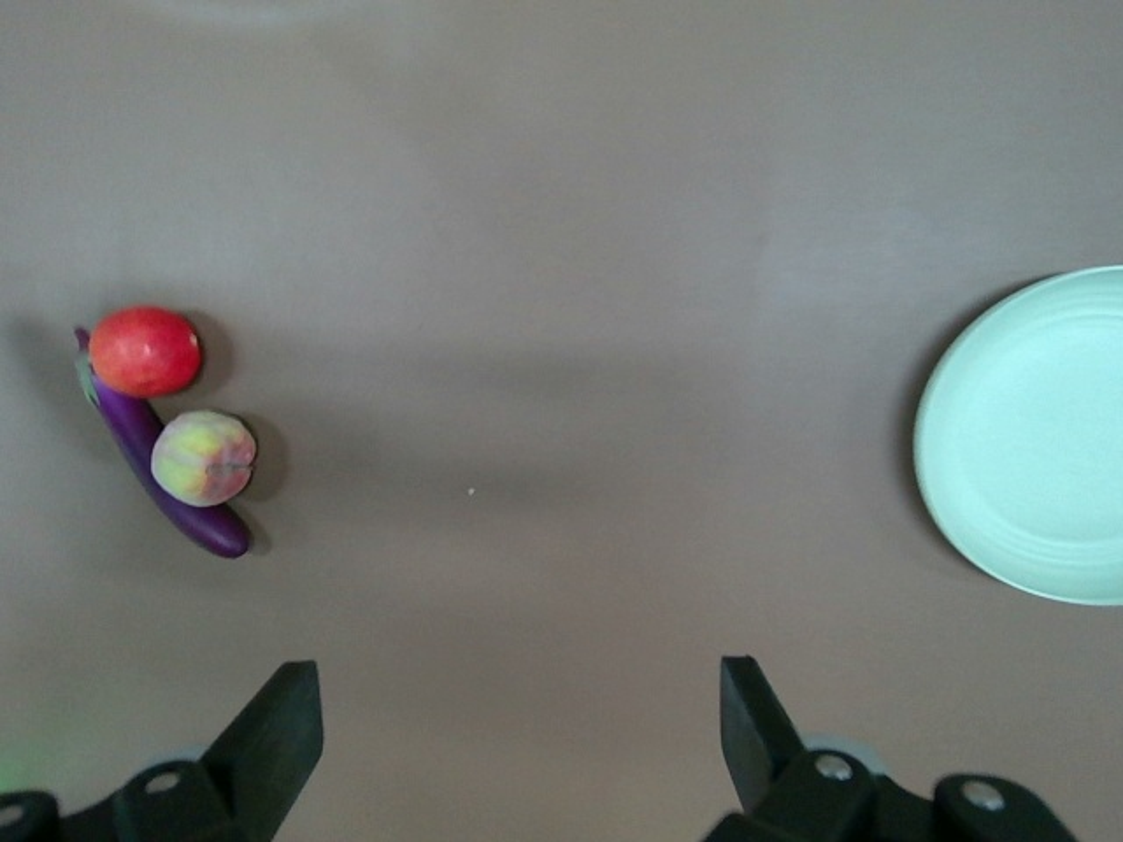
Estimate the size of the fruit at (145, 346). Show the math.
Actual size ≈ 7.5 cm
Opposite edges: (145, 306), (145, 397)
Apparent size = 397 - 306 = 91 px
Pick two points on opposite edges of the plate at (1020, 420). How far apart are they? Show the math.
Actual size ≈ 20.3 cm
Opposite edges: (1018, 292), (1018, 586)
Apparent size = 586 - 292 = 294 px
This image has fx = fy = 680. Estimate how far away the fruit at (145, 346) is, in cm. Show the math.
Distance = focal length * actual size / apparent size = 680 * 7.5 / 91 = 56.0 cm
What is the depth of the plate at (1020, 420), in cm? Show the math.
Distance = focal length * actual size / apparent size = 680 * 20.3 / 294 = 47.0 cm
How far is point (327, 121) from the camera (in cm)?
54.0
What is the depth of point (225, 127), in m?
0.56
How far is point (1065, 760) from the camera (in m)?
0.50
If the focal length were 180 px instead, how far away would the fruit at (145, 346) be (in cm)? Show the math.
Distance = focal length * actual size / apparent size = 180 * 7.5 / 91 = 14.8 cm
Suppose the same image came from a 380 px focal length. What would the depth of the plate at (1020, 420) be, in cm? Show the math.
Distance = focal length * actual size / apparent size = 380 * 20.3 / 294 = 26.2 cm
